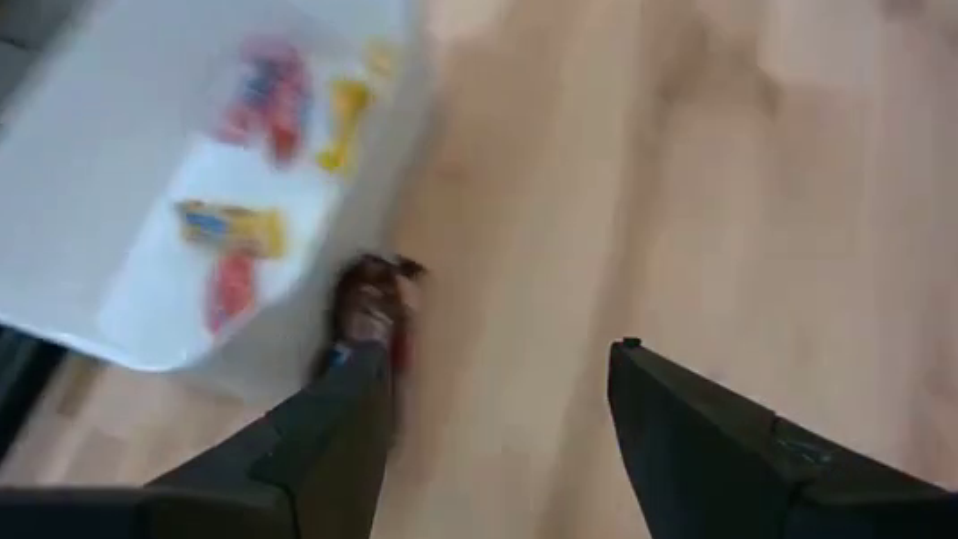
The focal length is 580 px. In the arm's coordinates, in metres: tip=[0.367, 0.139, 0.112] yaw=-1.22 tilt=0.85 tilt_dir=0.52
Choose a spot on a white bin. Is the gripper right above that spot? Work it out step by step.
White bin: at (47, 251)
Where the gripper would land: (540, 462)
Offset right in the image ~ -0.200 m
Offset up in the image ~ 0.086 m
Image right, in the arm's axes = (cos(yaw), sin(yaw)) = (cos(-1.22), sin(-1.22)) = (0.344, -0.939)
Image up, in the arm's axes = (-sin(yaw), cos(yaw)) = (0.939, 0.344)
Move = offset right * image right + offset up * image up = -0.200 * (0.344, -0.939) + 0.086 * (0.939, 0.344) = (0.012, 0.217) m
New position = tip + move = (0.367, 0.139) + (0.012, 0.217) = (0.379, 0.356) m
Distance to move = sqrt(0.012**2 + 0.217**2) = 0.217 m
Lined up (within 0.02 m)? 0.217 >= 0.02, so no
